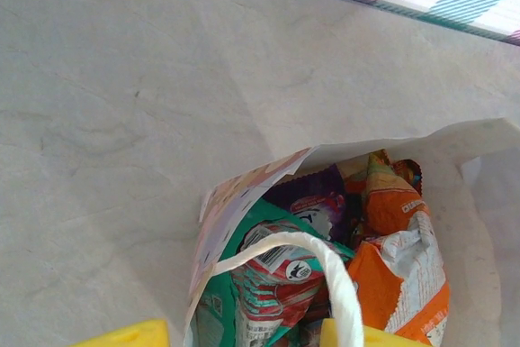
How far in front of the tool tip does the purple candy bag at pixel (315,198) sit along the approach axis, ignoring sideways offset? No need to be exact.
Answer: 6 inches
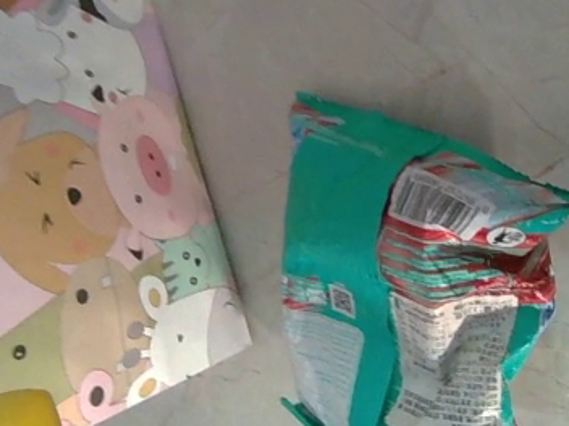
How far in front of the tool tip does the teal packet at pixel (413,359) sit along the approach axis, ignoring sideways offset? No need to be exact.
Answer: 4 inches
